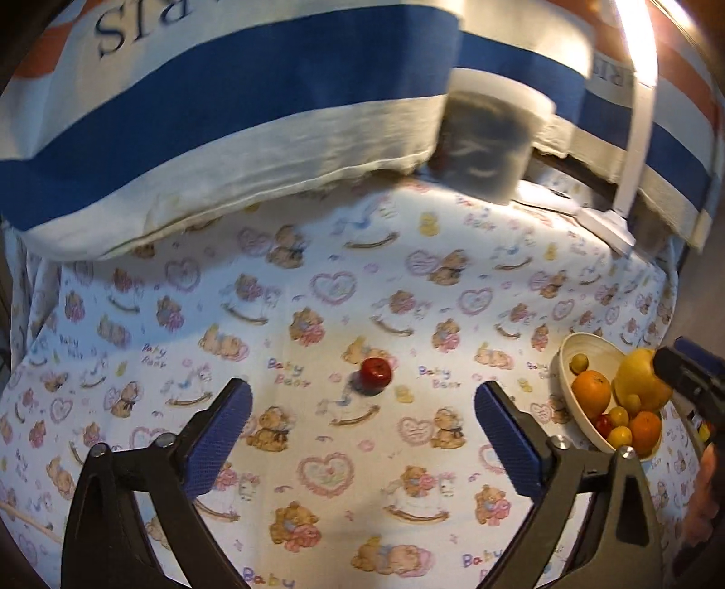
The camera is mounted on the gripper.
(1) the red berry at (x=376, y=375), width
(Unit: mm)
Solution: 26mm.
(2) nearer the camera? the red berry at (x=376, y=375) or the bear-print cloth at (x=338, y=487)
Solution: The bear-print cloth.
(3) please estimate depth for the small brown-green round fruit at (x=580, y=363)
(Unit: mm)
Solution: 241mm.
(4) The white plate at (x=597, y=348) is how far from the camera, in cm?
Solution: 27cm.
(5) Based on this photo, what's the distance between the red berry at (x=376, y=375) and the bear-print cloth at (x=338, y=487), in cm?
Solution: 9cm.
